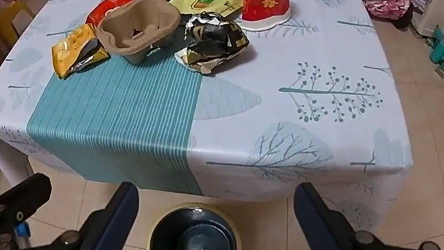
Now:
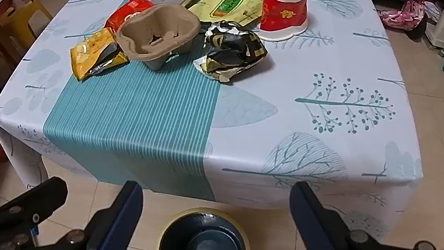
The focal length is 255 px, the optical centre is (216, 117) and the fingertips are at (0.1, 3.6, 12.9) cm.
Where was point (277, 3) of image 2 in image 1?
out of view
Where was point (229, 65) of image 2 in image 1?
[210, 56]
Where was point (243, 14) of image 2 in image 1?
[224, 4]
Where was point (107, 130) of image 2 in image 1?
[90, 127]
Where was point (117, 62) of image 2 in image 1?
[98, 57]
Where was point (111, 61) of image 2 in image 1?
[92, 57]
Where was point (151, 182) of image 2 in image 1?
[138, 178]
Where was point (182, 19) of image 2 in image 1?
[162, 11]
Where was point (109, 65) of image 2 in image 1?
[90, 61]
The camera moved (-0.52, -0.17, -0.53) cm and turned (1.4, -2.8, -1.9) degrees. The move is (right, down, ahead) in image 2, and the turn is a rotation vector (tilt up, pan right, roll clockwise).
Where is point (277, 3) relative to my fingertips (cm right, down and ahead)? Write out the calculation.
In image 1: out of view, so can't triangulate
Depth by eye ≈ 28.2 cm
Right of the camera ≈ 7.5 cm
Down from the camera ≈ -13.8 cm
Offset = (right, down, depth) - fingertips = (7.5, -13.8, 28.2) - (0.1, 3.6, 12.9) = (7.4, -17.4, 15.3) cm
Is that point where the fingertips would close? no
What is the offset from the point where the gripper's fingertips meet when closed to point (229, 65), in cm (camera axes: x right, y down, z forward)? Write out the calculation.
In image 1: (210, 56)
Lens distortion: small
With the camera's turn undone = (210, 56) rotated by (-1.4, 2.8, 1.9) degrees = (224, 63)
Parallax in x = 224 - 229 = -5 px, too small to triangulate
Depth by eye ≈ 27.1 cm
Right of the camera = (x - centre x) · depth / focal length = (229 - 216) · 27.1 / 255 = 1.4 cm
Down from the camera = (y - centre y) · depth / focal length = (65 - 117) · 27.1 / 255 = -5.5 cm
Offset = (right, down, depth) - fingertips = (1.4, -5.5, 27.1) - (0.1, 3.6, 12.9) = (1.3, -9.1, 14.2) cm
Is that point where the fingertips would close? no
